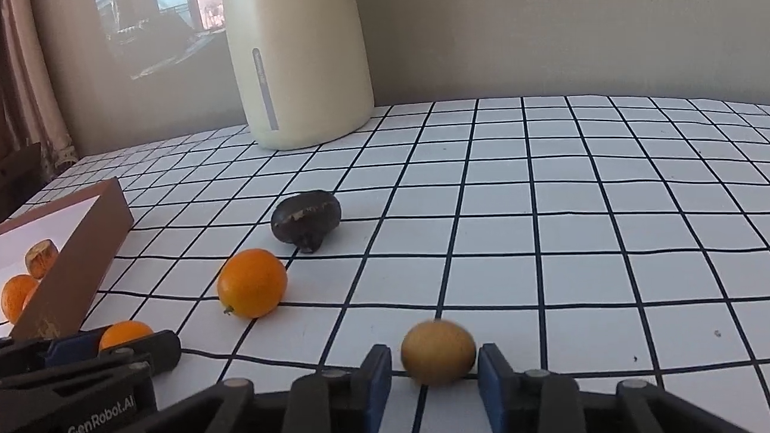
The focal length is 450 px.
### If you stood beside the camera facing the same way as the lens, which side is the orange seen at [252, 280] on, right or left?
Left.

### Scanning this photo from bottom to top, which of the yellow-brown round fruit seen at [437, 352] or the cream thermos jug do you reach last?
The cream thermos jug.

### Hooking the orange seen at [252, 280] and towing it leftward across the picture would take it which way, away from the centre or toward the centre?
Away from the centre.

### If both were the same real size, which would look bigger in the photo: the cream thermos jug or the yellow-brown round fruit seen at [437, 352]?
The yellow-brown round fruit.

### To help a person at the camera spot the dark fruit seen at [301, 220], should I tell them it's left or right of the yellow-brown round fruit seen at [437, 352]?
Left.

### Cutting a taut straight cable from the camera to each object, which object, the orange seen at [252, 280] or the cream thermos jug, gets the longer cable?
The cream thermos jug.

